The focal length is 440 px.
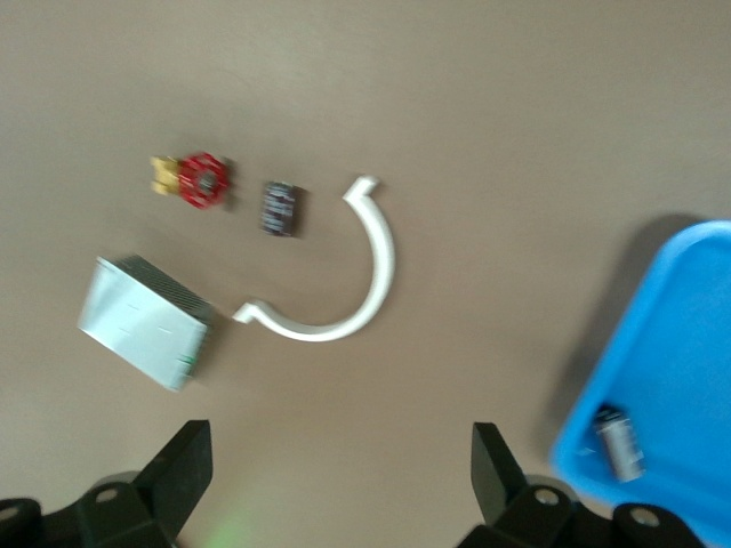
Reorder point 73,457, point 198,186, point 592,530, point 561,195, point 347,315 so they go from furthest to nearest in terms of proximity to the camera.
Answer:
1. point 73,457
2. point 347,315
3. point 198,186
4. point 561,195
5. point 592,530

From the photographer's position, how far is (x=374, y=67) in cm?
37.9

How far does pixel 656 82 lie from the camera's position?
1.090ft

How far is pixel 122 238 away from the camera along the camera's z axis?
49.0cm

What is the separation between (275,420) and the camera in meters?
0.506

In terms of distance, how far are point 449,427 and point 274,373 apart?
19.6 cm

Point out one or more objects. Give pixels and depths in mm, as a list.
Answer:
- dark capacitor [282,208]: 405 mm
- red valve wheel [202,178]: 409 mm
- electrolytic capacitor [619,441]: 380 mm
- grey metal box [143,323]: 466 mm
- white curved clip [376,296]: 408 mm

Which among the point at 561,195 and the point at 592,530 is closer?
the point at 592,530

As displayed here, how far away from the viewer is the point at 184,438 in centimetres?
13.4

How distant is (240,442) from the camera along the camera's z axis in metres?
0.528

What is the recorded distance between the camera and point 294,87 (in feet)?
1.311

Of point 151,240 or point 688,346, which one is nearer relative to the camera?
point 688,346

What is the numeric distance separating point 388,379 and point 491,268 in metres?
0.155

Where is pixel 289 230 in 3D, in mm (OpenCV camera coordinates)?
(-77, -47, 430)

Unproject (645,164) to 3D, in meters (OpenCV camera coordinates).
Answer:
(0.220, -0.090, 0.348)

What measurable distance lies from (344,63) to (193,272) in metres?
0.266

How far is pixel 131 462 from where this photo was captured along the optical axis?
0.584 metres

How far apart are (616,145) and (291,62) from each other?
28.3cm
